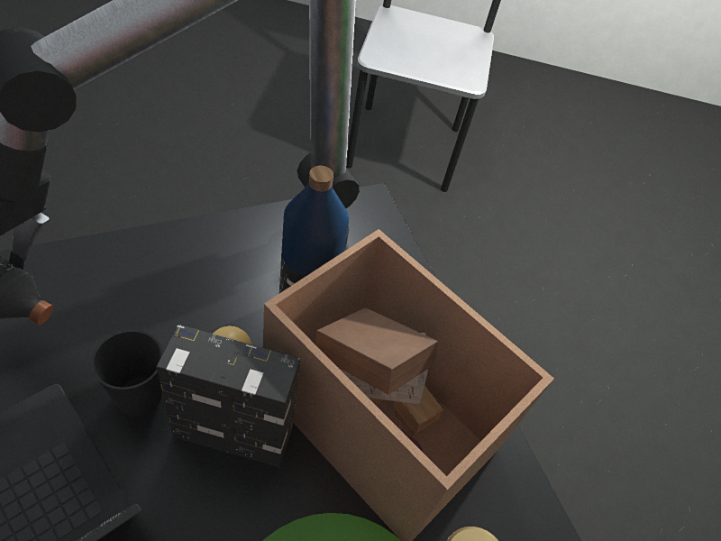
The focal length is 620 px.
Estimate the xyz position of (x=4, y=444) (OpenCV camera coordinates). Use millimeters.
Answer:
(-466, 228, 814)

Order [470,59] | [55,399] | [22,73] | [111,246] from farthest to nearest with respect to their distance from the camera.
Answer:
[470,59]
[111,246]
[55,399]
[22,73]

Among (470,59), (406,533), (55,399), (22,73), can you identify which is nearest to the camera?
(22,73)

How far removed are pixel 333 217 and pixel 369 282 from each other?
15.4cm

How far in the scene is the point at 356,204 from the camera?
3.901 feet

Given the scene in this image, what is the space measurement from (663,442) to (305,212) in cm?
155.2

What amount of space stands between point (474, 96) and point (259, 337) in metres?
1.371

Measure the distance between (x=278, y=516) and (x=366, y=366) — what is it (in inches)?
9.83

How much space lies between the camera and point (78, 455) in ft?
2.687

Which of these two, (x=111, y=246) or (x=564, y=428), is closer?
(x=111, y=246)

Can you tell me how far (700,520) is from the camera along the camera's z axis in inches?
67.75

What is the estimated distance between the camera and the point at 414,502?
72.5cm

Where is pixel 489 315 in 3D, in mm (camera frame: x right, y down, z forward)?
(428, 148, 2060)

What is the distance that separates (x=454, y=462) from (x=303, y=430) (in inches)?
8.73

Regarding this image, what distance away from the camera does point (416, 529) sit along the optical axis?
76.1 cm

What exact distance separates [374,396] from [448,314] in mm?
153

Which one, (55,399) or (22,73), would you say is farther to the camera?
(55,399)

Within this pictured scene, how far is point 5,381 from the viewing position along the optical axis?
0.880 metres

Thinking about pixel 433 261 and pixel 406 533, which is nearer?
pixel 406 533

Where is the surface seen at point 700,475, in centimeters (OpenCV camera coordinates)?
(98.6, 59.4, 180.5)

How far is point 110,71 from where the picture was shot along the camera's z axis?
2.569m

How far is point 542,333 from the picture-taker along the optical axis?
2044mm

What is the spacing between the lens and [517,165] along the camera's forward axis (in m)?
2.553
